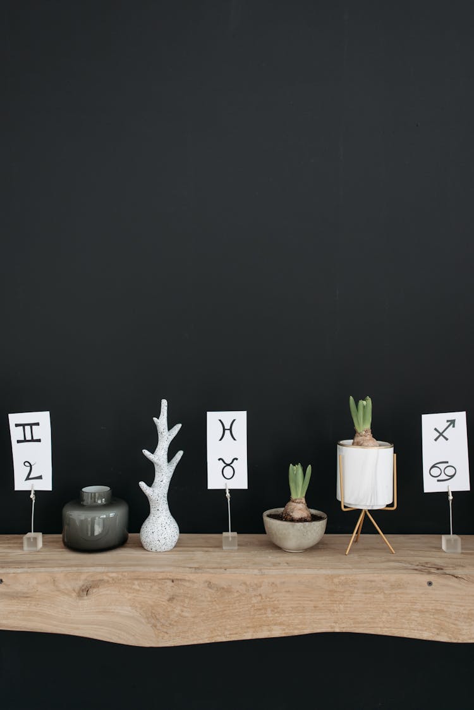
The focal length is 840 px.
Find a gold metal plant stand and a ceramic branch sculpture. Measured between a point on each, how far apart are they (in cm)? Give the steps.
Gold metal plant stand: at (365, 509), depth ≈ 152.8 cm
Ceramic branch sculpture: at (158, 492), depth ≈ 151.7 cm
Offset in the image plane ≈ 37.7 cm
Depth offset = 152.8 − 151.7 = 1.1 cm
Straight-line distance = √(offset in the image plane² + depth offset²) = √(37.7² + 1.1²) = 37.7 cm
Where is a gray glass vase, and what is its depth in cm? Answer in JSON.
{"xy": [95, 520], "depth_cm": 148.1}
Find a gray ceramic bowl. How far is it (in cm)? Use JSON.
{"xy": [294, 531], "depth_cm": 147.4}
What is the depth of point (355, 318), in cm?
163.7
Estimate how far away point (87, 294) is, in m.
1.639
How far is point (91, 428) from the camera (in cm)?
163.3
